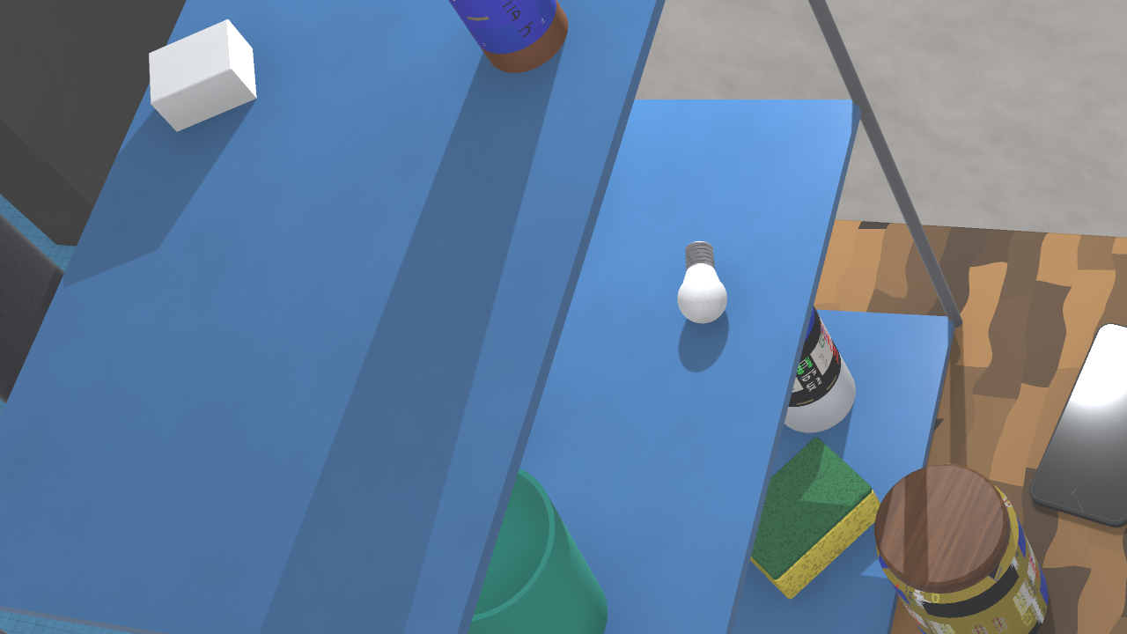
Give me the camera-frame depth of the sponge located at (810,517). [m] Roughly 1.26 m from the viewpoint.
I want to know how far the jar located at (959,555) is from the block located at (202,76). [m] Approximately 0.52 m.
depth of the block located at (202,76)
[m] That's 0.93 m.
